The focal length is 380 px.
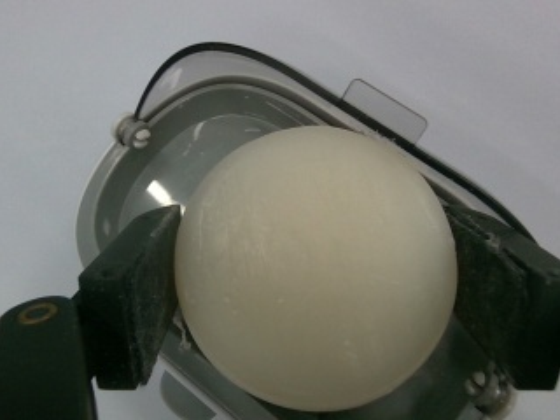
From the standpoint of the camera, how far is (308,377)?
7.6 centimetres

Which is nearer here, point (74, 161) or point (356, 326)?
point (356, 326)

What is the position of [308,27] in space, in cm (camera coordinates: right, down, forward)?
(1.3, -7.9, 16.4)

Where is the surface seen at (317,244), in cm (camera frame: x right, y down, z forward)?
(0.8, 0.7, 7.7)

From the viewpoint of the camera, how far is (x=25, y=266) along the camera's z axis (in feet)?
0.54

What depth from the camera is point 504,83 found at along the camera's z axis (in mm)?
150

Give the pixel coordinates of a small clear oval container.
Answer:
[109, 186]

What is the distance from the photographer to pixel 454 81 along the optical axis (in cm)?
15.2

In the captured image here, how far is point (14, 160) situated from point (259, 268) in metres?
0.16

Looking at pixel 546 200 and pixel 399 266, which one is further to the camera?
pixel 546 200

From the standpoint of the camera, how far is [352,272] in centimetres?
7.6

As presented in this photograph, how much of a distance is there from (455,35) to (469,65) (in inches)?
0.56

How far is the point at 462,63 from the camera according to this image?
153 millimetres

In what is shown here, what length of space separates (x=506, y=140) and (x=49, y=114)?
197mm

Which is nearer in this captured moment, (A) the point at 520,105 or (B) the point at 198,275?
(B) the point at 198,275

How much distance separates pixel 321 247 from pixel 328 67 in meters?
0.11

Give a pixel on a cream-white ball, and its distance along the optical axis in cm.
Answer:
(315, 335), 7.6 cm

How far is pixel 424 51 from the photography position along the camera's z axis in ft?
0.51

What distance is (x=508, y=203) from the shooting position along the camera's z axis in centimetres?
14.3
